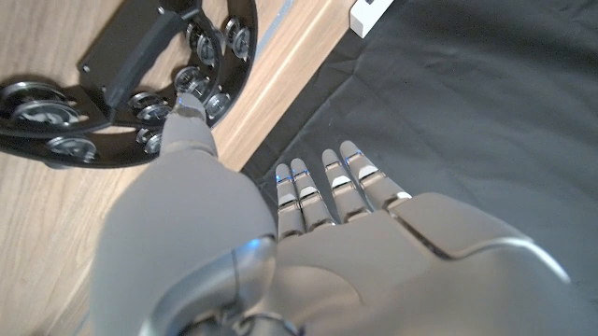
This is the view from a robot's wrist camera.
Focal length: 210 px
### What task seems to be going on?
The robot hand seems to be reaching for a tambourine on the table.

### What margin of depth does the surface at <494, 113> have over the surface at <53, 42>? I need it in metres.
0.297 meters

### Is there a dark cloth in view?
Yes, there is a dark cloth beside the wooden surface.

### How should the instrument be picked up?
By its black handle

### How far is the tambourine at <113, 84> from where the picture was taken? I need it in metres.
0.163 meters

